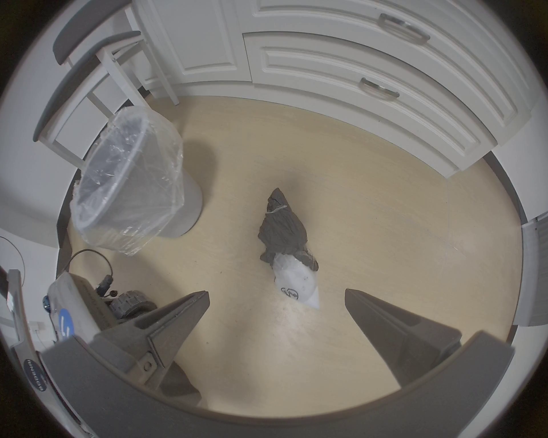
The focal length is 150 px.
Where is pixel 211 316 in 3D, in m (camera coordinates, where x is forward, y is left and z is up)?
(0.297, 0.146, -0.230)

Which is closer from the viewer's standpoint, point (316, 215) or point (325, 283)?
point (325, 283)

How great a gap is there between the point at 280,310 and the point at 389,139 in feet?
1.992

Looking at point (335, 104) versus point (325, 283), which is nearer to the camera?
point (325, 283)

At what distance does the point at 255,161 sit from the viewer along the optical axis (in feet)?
1.319

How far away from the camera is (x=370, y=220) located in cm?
33.1

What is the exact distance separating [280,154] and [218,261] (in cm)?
33.0

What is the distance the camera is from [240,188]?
382 mm

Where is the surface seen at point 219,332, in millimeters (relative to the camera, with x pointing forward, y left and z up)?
(285, 127, -267)

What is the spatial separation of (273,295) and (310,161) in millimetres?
354

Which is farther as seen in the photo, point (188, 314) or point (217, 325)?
point (217, 325)

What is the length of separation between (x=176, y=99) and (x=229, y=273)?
0.837 meters

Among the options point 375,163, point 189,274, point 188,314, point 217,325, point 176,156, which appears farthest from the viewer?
point 375,163

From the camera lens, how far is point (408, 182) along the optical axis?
0.352 meters

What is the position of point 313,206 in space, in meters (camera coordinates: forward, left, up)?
(0.353, -0.098, 0.032)

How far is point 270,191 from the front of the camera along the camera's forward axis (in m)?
0.372

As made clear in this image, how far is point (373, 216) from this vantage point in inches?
13.15

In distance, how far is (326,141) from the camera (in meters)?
0.407

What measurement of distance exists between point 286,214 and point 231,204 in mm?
185

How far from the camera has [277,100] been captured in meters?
0.458

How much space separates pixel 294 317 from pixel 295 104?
64.6cm

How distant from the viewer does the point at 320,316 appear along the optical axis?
28.3cm

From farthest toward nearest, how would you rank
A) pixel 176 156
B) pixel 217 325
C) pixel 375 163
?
pixel 375 163 > pixel 217 325 > pixel 176 156
